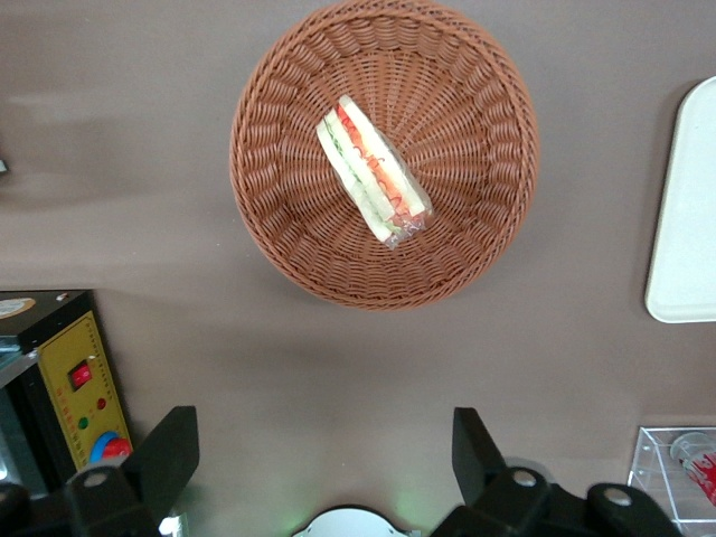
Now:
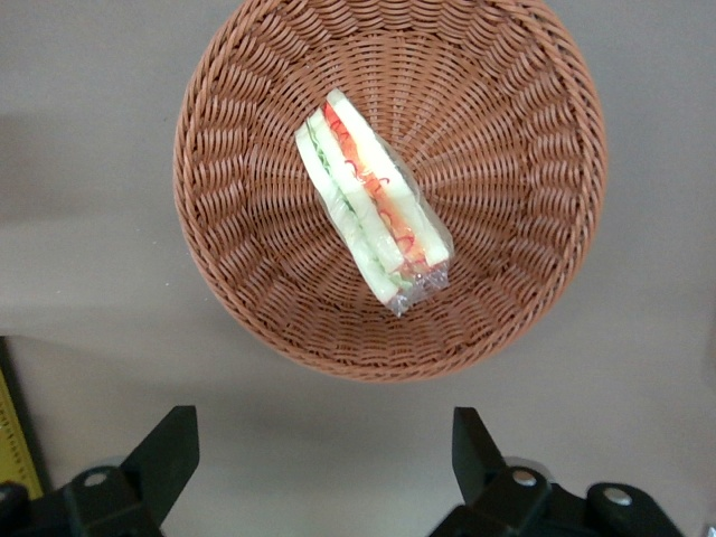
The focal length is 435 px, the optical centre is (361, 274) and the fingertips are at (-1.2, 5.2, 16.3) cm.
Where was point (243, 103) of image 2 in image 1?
[277, 106]
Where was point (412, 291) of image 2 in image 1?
[401, 233]
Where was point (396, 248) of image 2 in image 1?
[390, 204]
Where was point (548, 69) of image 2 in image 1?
[495, 78]
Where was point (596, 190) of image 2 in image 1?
[532, 164]
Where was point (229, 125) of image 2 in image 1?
[268, 122]
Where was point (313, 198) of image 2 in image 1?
[330, 175]
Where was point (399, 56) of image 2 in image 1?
[390, 69]
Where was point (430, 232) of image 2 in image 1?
[412, 193]
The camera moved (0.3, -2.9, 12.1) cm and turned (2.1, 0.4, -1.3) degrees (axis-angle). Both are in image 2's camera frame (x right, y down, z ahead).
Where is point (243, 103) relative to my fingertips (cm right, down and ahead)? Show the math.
Match in image 1: (277, 106)
Lens distortion: small
With the camera's turn undone = (277, 106) rotated by (-2.1, -0.4, 1.3) degrees = (279, 122)
Parallax in x = 279 - 243 = 36 px
Pixels from centre = 279 - 361 = -82 px
Depth = (focal length * move right - pixels from centre * move ahead) / parallax = (435 * 0.3 - (-82) * 12.1) / 36 = (130.5 - (-992.2)) / 36 = 1122.7 / 36 = 31.2 cm
Right of the camera = (x - centre x) * depth / focal length = (243 - 361) * 31.2 / 435 = -8.5 cm
Down from the camera = (y - centre y) * depth / focal length = (103 - 274) * 31.2 / 435 = -12.3 cm
Offset = (right, down, depth) - fingertips = (-8.5, -12.3, 31.2) - (-1.2, 5.2, 16.3) = (-7.3, -17.5, 14.9) cm
If I closed now, would that point be between the fingertips? no
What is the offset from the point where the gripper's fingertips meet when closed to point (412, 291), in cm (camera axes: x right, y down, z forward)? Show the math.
Match in image 1: (401, 233)
Lens distortion: small
With the camera's turn undone = (401, 233) rotated by (-2.1, -0.4, 1.3) degrees = (399, 250)
Parallax in y = 250 - 291 = -41 px
Pixels from centre = 250 - 274 = -24 px
Depth = (focal length * move down - pixels from centre * move ahead) / parallax = (435 * (-2.9) - (-24) * 12.1) / (-41) = (-1261.5 - (-290.4)) / (-41) = -971.1 / (-41) = 23.7 cm
Right of the camera = (x - centre x) * depth / focal length = (412 - 361) * 23.7 / 435 = 2.8 cm
Down from the camera = (y - centre y) * depth / focal length = (291 - 274) * 23.7 / 435 = 0.9 cm
Offset = (right, down, depth) - fingertips = (2.8, 0.9, 23.7) - (-1.2, 5.2, 16.3) = (4.0, -4.3, 7.4) cm
If I closed now, would that point be between the fingertips? no
